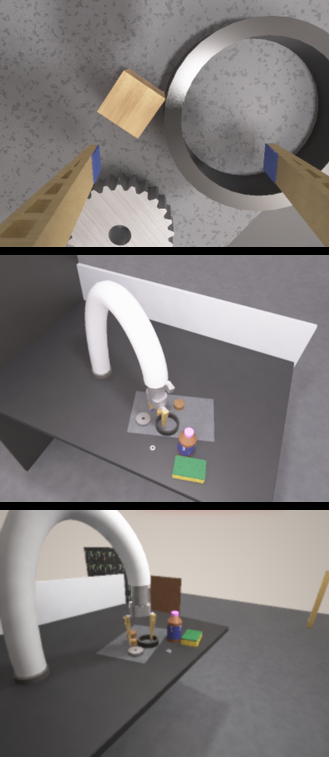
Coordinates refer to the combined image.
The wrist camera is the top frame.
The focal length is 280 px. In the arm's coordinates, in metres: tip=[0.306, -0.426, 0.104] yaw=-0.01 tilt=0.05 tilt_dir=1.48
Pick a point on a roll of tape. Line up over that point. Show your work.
Roll of tape: pixel (326, 132)
Going straight down, the gripper lands at: (178, 145)
Error right in the picture ≈ 0.074 m
Error up in the picture ≈ 0.010 m
Picture right, in the arm's axes = (cos(yaw), sin(yaw)) = (cos(-0.01), sin(-0.01)) = (1.000, -0.010)
Picture up, in the arm's axes = (-sin(yaw), cos(yaw)) = (0.010, 1.000)
Move = error right × picture right + error up × picture up = 0.074 × (1.000, -0.010) + 0.010 × (0.010, 1.000) = (0.074, 0.009) m
Target = tip + move = (0.306, -0.426) + (0.074, 0.009) = (0.380, -0.417) m
Distance to move = √(0.074² + 0.009²) = 0.075 m
Lined up already (within 0.02 m)? 0.075 ≥ 0.02, so no
